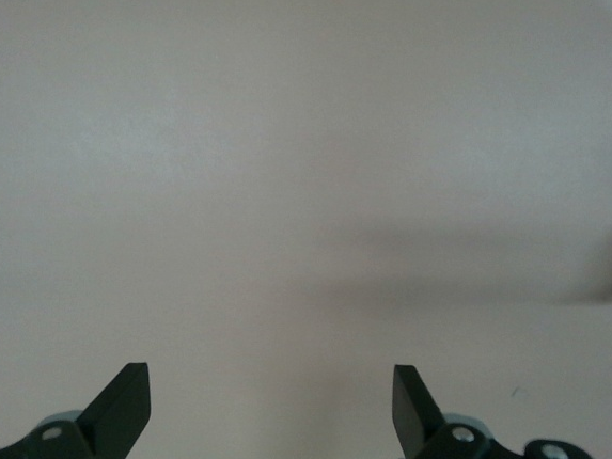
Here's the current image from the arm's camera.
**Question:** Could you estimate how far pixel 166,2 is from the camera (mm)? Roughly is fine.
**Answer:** 554

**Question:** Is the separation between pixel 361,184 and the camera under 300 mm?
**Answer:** No.

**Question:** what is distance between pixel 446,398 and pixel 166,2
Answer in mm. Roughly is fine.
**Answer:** 705

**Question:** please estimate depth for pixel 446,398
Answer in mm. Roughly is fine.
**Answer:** 640

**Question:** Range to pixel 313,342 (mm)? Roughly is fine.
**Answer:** 618

